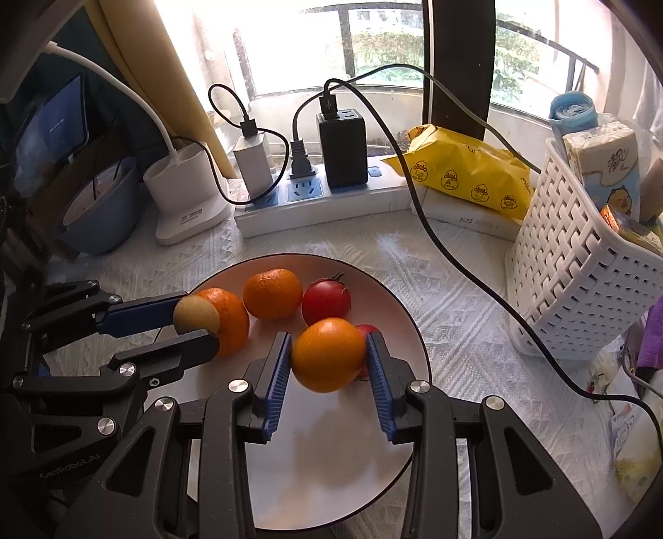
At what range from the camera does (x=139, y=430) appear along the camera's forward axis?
4.9 cm

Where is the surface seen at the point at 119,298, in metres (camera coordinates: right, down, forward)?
(-0.114, 0.015, 0.105)

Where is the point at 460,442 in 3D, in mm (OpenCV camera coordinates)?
(81, 104, 113)

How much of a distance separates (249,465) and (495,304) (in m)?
0.201

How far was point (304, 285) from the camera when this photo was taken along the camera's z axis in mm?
176

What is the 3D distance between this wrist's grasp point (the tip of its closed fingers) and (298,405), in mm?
47

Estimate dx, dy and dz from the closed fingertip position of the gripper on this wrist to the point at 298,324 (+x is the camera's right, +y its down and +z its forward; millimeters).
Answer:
(-21, 0, 42)

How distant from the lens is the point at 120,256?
0.841 feet

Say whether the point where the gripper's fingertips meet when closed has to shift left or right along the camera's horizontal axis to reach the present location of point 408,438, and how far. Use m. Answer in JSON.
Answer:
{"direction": "right", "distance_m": 0.025}

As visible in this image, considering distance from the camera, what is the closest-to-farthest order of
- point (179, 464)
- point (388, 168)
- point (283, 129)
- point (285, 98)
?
point (179, 464) < point (388, 168) < point (285, 98) < point (283, 129)

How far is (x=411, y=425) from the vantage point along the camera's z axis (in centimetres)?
6.5

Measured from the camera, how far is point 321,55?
121.6 cm

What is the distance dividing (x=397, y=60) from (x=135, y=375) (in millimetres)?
1814

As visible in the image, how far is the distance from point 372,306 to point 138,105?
374 mm

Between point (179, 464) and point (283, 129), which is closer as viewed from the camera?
point (179, 464)

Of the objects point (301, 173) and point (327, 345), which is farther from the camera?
point (301, 173)

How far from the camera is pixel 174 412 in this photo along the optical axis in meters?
0.061

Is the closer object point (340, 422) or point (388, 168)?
point (340, 422)

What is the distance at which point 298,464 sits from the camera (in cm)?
11.2

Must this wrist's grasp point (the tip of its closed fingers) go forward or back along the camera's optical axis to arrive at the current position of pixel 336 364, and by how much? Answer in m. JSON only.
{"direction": "back", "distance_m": 0.025}

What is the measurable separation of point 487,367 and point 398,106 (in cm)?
163.5

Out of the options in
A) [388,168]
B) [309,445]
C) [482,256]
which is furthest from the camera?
[388,168]

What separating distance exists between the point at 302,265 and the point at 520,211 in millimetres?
187

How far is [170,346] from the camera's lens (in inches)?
3.65

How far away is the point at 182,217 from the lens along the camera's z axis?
265 mm

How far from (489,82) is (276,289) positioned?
0.928 feet

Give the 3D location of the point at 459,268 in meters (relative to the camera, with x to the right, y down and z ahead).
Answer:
(0.084, -0.002, 0.148)
